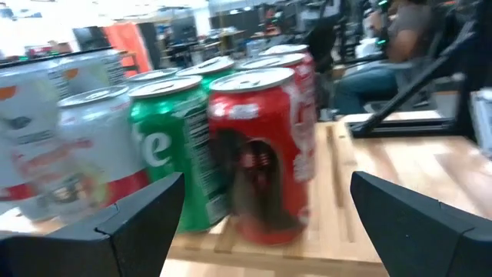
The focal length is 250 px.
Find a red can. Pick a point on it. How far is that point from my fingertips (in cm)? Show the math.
Where the fingertips would meet: at (270, 184), depth ≈ 11.0 cm
Red can: at (257, 125), depth ≈ 14.0 cm
Forward = object depth − fingertip depth = 14.0 − 11.0 = 3.0 cm
Right of the fingertips ≈ -0.5 cm
Down from the fingertips ≈ -2.8 cm
Distance = √(forward² + right² + down²) = √(3.0² + (-0.5)² + (-2.8)²) = 4.1 cm
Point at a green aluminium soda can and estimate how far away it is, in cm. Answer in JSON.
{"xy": [167, 110], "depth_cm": 16.2}
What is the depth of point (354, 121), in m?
0.763
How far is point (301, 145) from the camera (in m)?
0.162
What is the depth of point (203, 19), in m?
5.300
